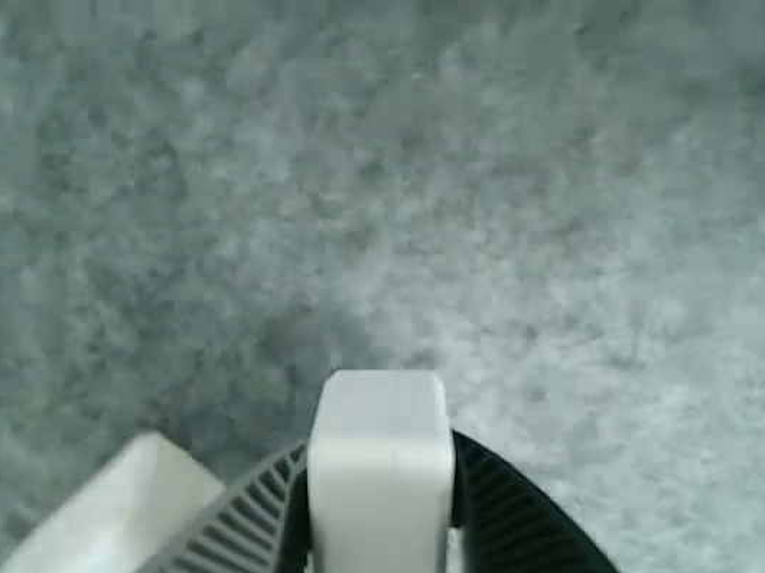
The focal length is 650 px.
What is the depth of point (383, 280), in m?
0.127
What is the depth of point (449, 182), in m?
0.123
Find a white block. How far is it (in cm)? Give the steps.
Pixel: (380, 425)
Opposite edges: (312, 530), (446, 530)
Size in the image = 446 - 312 = 134 px
True size ≈ 2.2 cm
Depth = focal length × true size / size in the image = 650 × 2.2 / 134 = 10.7 cm
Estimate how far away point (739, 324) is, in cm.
15.1
